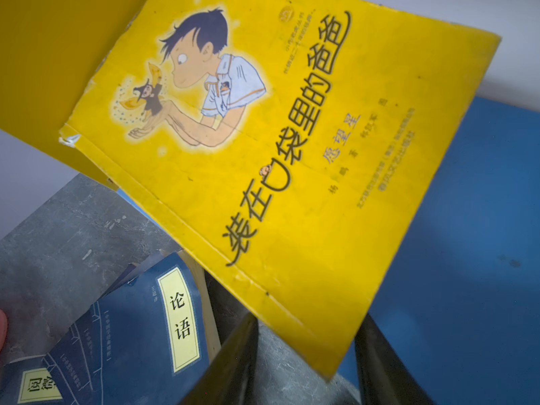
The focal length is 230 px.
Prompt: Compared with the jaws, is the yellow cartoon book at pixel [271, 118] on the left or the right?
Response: Left

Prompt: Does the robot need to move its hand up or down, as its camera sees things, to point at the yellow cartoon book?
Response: Up

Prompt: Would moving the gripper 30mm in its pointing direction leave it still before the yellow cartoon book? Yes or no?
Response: Yes

